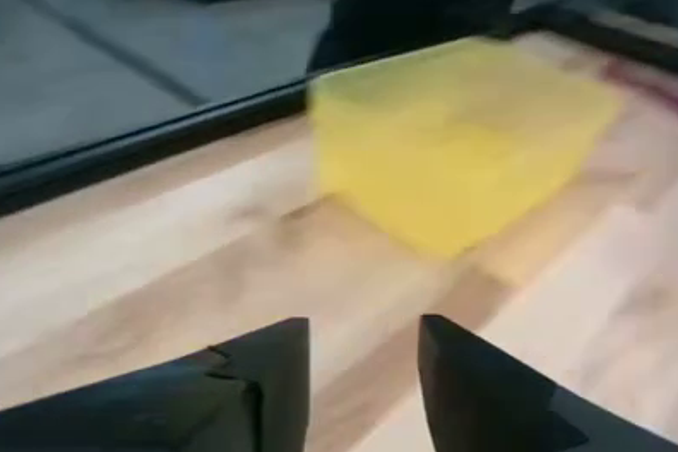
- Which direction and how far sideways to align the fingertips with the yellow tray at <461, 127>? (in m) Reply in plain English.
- Taken left-right from the claw, the yellow tray at <461, 127> is located 0.109 metres right.
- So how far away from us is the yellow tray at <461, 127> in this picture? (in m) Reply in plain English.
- The estimated depth of the yellow tray at <461, 127> from the camera is 0.446 metres.
